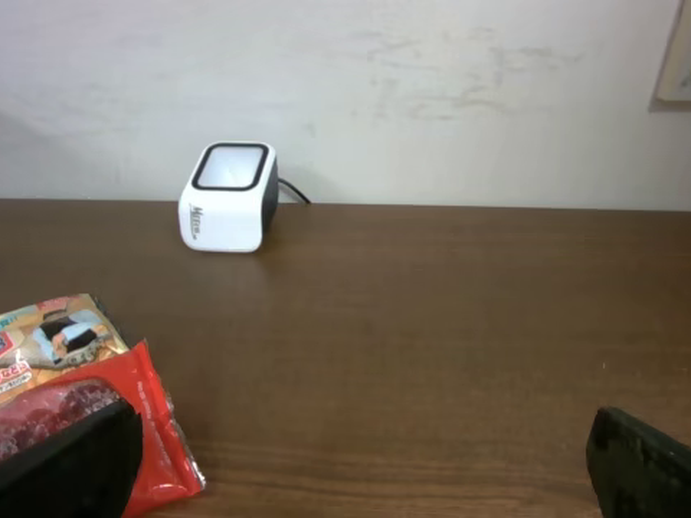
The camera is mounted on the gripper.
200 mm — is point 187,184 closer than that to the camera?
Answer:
no
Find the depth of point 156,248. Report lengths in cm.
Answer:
52.9
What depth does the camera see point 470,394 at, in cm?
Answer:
32.8
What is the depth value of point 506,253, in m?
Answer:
0.509
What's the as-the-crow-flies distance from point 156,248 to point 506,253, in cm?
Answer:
38.9
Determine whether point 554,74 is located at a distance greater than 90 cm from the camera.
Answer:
no
